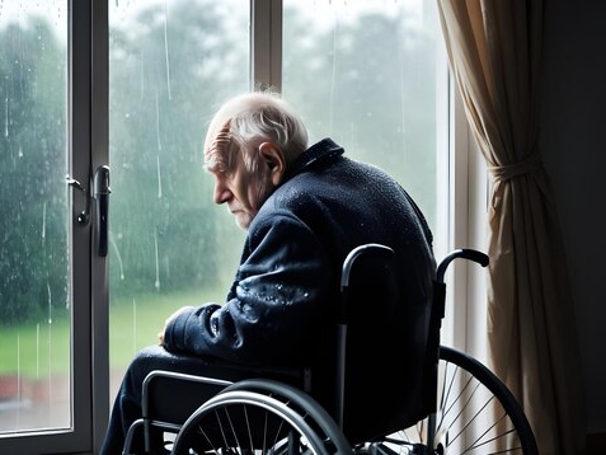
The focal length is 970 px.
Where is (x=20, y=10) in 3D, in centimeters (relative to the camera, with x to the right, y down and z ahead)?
(-79, -60, 268)

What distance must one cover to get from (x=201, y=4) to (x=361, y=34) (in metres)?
0.53

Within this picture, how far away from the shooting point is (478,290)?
314 cm

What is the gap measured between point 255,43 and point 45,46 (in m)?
0.62

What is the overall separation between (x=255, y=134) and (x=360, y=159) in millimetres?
999

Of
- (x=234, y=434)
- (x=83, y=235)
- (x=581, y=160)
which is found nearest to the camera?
(x=234, y=434)

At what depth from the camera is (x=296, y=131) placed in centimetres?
218

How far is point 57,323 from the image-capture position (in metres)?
2.78

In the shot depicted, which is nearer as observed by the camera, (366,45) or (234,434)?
(234,434)

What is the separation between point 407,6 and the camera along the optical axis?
3.12 m

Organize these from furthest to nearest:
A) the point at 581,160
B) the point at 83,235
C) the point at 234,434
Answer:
the point at 581,160 → the point at 83,235 → the point at 234,434

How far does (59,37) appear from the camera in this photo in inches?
107

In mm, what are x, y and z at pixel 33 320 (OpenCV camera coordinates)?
(-769, 267, 2749)

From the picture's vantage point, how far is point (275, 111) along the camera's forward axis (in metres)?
2.19

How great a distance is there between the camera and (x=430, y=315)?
80.6 inches

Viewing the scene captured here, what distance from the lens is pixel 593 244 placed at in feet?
10.9

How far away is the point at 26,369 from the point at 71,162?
1.99 feet

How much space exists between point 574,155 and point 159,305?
4.85 ft

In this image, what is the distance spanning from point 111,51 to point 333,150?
97cm

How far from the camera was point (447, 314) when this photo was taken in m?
3.17

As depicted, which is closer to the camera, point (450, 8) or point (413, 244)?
point (413, 244)

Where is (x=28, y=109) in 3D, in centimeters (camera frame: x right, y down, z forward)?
(-77, -33, 271)

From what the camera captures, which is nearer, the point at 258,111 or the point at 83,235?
the point at 258,111
